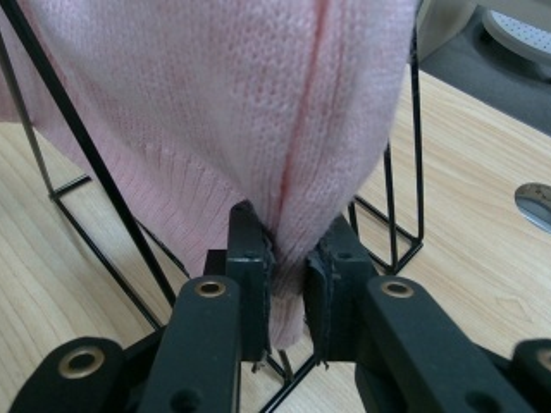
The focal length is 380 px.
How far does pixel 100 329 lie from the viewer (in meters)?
0.195

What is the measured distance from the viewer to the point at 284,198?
0.278 feet

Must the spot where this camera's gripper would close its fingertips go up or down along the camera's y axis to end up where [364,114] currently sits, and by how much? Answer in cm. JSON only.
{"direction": "up", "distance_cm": 2.5}

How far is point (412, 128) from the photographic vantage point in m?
0.326

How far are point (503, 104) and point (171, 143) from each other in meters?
1.571

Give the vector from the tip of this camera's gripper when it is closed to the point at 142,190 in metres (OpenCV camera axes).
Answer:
(-0.053, -0.013, 0.029)

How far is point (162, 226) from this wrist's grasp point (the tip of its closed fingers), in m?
0.064

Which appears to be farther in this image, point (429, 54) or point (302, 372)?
point (429, 54)

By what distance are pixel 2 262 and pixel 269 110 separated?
0.217 m

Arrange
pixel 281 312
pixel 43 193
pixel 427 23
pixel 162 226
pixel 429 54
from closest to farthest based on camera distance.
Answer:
pixel 281 312 → pixel 162 226 → pixel 43 193 → pixel 427 23 → pixel 429 54

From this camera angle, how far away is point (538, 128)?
1324mm

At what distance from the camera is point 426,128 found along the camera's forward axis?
328mm

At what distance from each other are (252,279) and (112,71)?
0.061 metres

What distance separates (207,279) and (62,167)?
0.775 feet

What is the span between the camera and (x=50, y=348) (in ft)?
0.608

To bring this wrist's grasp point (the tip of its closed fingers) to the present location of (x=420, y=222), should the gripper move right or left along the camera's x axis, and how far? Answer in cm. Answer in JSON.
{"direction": "right", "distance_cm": 9.2}

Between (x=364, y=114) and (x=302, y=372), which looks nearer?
(x=364, y=114)

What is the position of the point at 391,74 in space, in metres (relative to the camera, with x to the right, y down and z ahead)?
(0.023, -0.026, 0.076)

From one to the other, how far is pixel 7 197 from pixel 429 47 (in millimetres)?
1593

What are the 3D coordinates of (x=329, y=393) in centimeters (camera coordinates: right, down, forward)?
(2.7, 9.4, 19.1)

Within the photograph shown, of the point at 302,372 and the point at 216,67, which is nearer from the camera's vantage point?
the point at 216,67

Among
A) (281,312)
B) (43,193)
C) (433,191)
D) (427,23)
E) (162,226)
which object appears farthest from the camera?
(427,23)

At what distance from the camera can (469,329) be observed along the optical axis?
0.724 feet

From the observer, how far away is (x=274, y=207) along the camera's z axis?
88mm

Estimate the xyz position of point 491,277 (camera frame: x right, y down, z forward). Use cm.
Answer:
(13.5, 4.5, 24.4)

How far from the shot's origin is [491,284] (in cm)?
24.1

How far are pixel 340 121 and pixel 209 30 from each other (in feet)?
0.100
